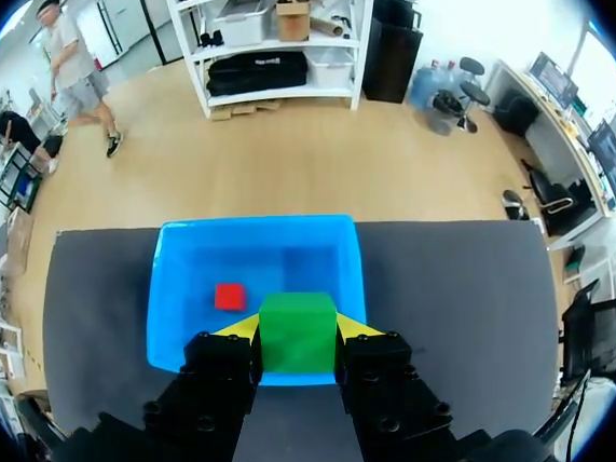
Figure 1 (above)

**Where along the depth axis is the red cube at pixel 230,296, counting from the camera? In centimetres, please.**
24.2 centimeters.

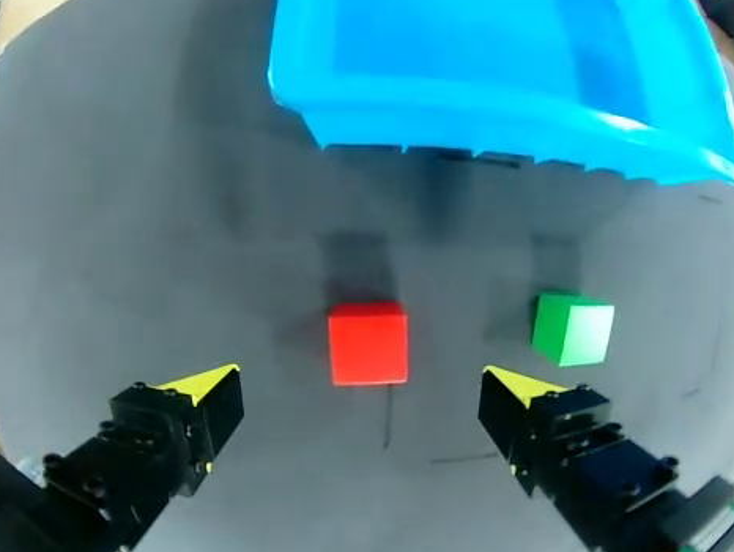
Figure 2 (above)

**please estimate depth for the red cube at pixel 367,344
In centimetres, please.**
12.6 centimeters.

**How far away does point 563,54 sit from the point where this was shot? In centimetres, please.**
13.4 centimeters.

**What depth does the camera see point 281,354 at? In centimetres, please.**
15.4 centimeters.

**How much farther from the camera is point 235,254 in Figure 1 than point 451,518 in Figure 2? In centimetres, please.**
12.4 centimeters.

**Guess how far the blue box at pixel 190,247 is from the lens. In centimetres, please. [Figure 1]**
27.3 centimeters.

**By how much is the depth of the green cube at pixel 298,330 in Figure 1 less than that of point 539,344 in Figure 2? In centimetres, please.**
5.4 centimeters.

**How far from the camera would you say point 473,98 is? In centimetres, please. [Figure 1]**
122.2 centimeters.

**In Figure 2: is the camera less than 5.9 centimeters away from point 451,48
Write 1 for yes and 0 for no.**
0

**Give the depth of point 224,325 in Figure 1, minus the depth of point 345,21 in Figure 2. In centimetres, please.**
12.5 centimeters.

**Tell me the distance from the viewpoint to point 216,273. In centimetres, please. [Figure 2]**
15.0 centimeters.

